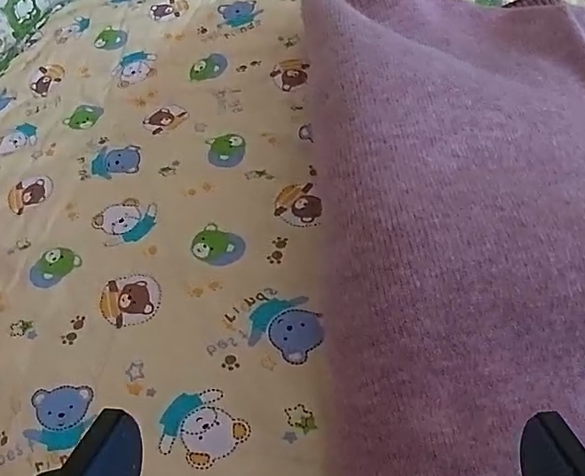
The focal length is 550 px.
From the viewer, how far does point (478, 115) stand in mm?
220

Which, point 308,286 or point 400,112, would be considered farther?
point 308,286

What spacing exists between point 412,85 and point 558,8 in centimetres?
15.0

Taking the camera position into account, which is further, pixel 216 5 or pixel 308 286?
pixel 216 5

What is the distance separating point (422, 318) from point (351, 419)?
0.132 ft

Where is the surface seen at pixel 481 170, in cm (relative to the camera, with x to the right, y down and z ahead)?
(7.2, -2.6, 20.1)

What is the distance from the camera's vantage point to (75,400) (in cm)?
21.4

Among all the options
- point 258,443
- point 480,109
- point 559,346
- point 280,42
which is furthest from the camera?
point 280,42

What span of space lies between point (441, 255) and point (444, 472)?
7.0cm

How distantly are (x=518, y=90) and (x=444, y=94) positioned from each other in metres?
0.04

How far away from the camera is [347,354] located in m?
0.18

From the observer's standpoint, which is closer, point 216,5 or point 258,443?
point 258,443

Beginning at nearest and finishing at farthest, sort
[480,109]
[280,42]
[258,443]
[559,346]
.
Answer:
[559,346] → [258,443] → [480,109] → [280,42]

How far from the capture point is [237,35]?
37.6 cm

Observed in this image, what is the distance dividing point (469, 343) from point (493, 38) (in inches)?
8.44

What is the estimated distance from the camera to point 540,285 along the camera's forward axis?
168 millimetres

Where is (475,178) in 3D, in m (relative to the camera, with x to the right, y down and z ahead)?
(0.069, -0.023, 0.198)

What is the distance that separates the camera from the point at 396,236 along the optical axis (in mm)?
183

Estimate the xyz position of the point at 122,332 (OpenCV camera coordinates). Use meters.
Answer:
(-0.077, 0.042, 0.238)

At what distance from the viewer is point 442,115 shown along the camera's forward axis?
22.0cm

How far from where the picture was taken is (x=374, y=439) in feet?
0.53

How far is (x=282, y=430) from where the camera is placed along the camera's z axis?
0.656 ft

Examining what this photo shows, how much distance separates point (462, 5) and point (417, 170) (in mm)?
180
